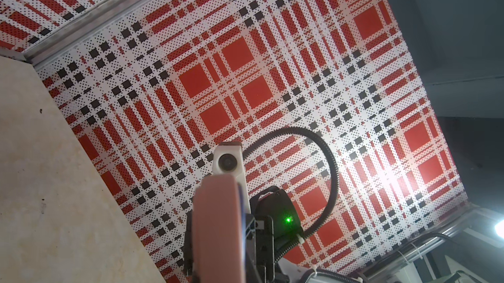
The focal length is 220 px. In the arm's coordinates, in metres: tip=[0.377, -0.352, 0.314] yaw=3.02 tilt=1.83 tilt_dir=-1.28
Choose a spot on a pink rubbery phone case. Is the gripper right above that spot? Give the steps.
Pink rubbery phone case: pixel (218, 250)
Where the gripper would land: below the picture
Offset right in the picture ≈ -0.018 m
Offset up in the picture ≈ -0.032 m, ignoring height (the point only appears above the landing spot because of the viewpoint)
Picture right, in the arm's axes = (cos(yaw), sin(yaw)) = (cos(3.02), sin(3.02)) = (-0.993, 0.121)
Picture up, in the arm's axes = (-sin(yaw), cos(yaw)) = (-0.121, -0.993)
Move = offset right × picture right + offset up × picture up = -0.018 × (-0.993, 0.121) + (-0.032) × (-0.121, -0.993) = (0.022, 0.030) m
Goal = tip + move = (0.377, -0.352) + (0.022, 0.030) = (0.399, -0.322) m
Length of the move = √(0.022² + 0.030²) = 0.037 m
Lined up (within 0.02 m)? 0.037 ≥ 0.02, so no
